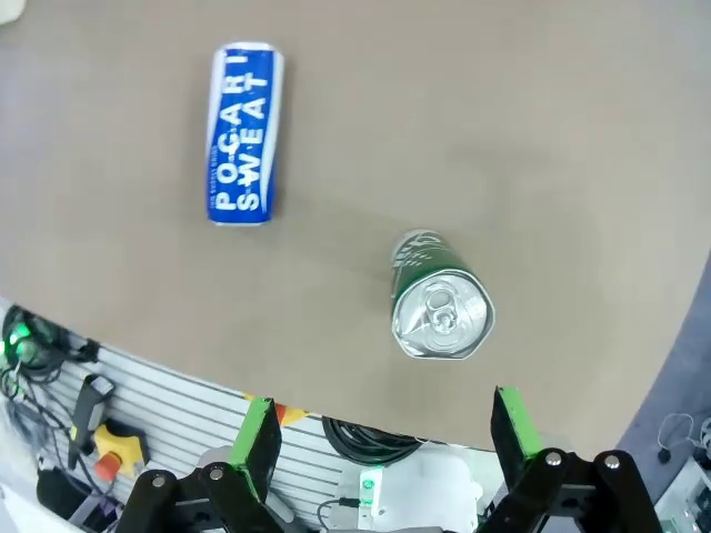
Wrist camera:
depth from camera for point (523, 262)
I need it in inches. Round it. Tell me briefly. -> It's roughly 12 inches from the lens.
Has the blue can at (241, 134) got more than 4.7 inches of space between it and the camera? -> yes
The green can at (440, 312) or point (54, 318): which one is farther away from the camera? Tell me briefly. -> It's point (54, 318).
